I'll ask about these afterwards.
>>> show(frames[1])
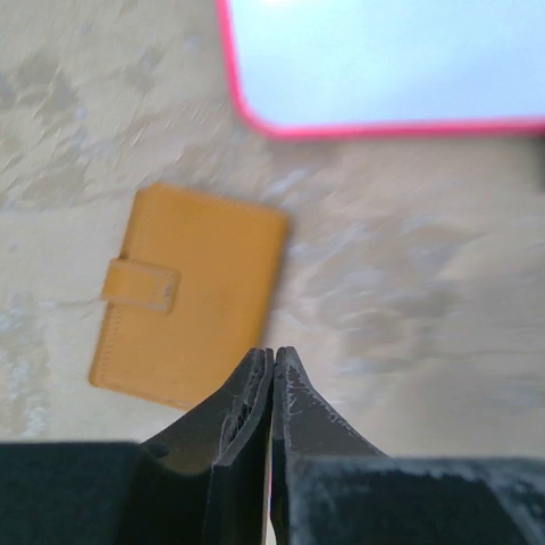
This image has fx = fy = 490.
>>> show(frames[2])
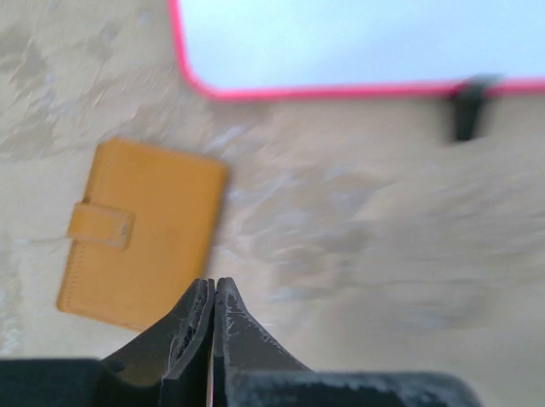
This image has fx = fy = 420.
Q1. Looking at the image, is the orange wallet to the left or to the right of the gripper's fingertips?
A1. left

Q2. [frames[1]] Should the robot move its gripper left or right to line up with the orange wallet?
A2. left

